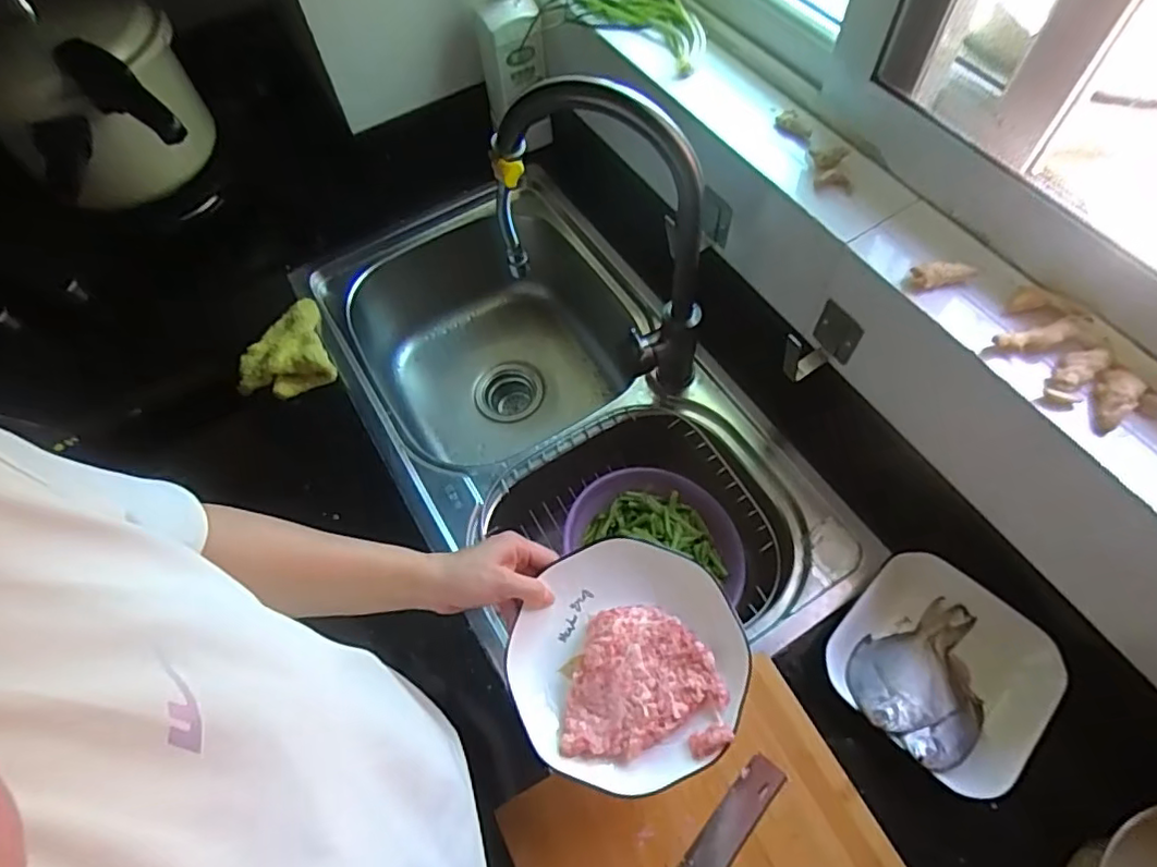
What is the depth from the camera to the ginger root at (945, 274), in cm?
55.4
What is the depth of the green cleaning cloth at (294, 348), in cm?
85.3
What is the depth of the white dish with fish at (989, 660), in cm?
59.7
